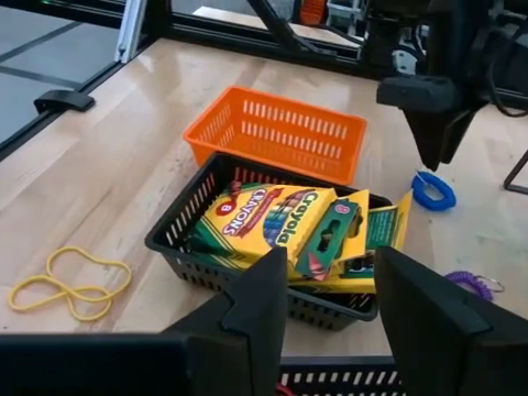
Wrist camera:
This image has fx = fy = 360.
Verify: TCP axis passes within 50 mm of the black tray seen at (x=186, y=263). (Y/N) N
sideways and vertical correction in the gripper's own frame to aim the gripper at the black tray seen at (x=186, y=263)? left: 84 mm; down: 69 mm
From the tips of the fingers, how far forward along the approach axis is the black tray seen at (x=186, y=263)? 112 mm
